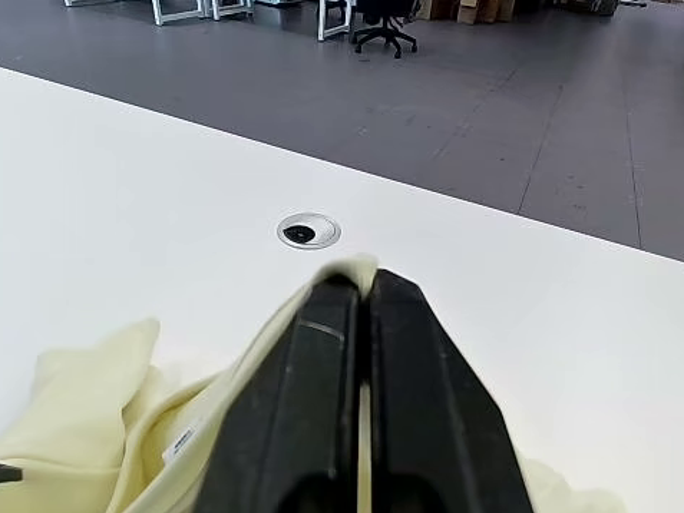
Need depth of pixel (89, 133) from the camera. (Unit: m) Around 0.543 meters.
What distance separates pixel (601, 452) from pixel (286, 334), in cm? About 25.7 centimeters.
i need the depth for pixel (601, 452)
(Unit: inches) It's roughly 9.6 inches from the lens.
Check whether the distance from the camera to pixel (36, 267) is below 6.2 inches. No.
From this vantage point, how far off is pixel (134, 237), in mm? Somewhere near 392 millimeters.
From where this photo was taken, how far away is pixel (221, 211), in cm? The camera is 42.7 centimeters from pixel (221, 211).
